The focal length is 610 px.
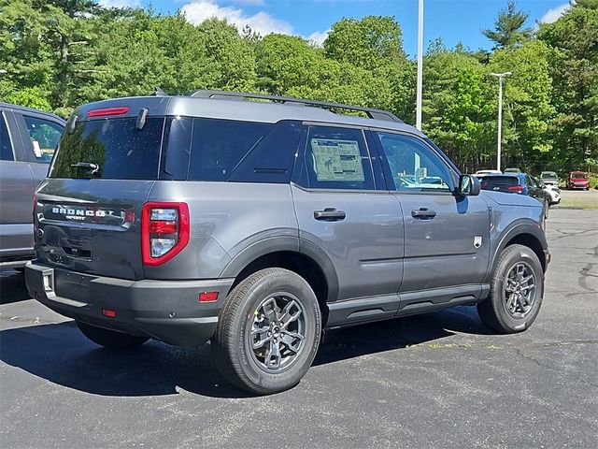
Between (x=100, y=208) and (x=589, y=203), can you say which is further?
(x=589, y=203)

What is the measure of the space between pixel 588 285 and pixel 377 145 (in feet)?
16.8

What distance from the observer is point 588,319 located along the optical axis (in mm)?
6496

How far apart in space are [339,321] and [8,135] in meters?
4.47

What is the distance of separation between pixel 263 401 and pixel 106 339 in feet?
5.81

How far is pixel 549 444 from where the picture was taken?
3.45m

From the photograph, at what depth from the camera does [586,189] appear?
45750 mm

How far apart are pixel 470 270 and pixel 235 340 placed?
2.43 m

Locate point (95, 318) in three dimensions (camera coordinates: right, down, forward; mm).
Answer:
(-1327, 613, 3994)

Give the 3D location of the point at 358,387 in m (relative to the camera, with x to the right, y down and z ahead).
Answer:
(0.42, 1.16, 4.34)

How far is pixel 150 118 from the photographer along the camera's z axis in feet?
13.1

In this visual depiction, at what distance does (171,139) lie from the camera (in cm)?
389

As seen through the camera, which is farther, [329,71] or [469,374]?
[329,71]

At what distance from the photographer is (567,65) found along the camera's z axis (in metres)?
51.3

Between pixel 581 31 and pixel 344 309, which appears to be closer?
pixel 344 309

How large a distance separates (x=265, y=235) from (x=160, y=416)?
132 centimetres

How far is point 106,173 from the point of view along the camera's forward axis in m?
4.15

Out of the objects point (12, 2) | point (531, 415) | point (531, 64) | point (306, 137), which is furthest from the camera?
point (531, 64)

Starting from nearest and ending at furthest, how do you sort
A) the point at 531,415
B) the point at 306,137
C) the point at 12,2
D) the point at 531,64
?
the point at 531,415 < the point at 306,137 < the point at 12,2 < the point at 531,64

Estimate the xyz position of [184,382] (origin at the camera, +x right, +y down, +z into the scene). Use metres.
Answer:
(-0.84, 1.15, 4.46)

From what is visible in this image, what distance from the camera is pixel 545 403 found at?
4.07 m

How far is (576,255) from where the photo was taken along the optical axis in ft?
38.3

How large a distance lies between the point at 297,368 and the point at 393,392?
689 mm
